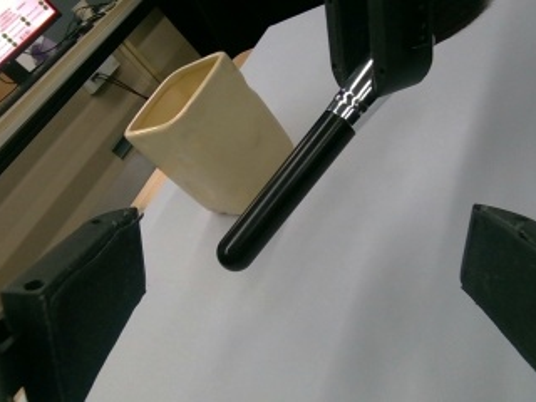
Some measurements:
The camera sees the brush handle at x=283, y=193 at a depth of 15 cm.
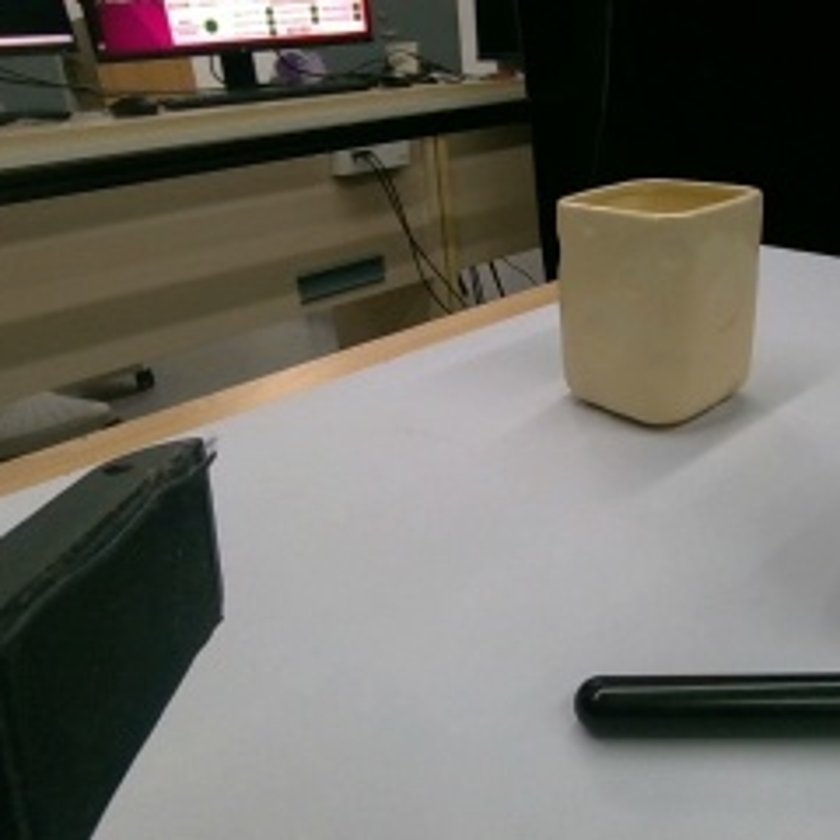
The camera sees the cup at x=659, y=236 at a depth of 34 cm.
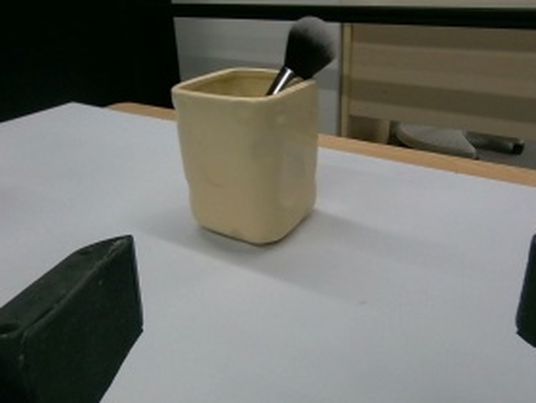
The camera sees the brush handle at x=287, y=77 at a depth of 29 cm.
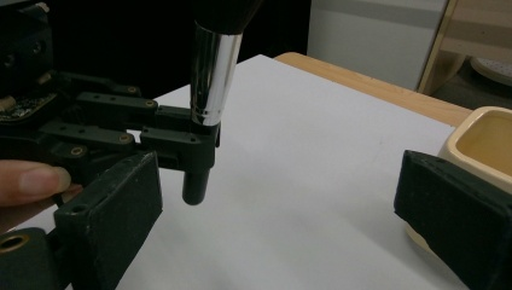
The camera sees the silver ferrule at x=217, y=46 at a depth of 11 cm.
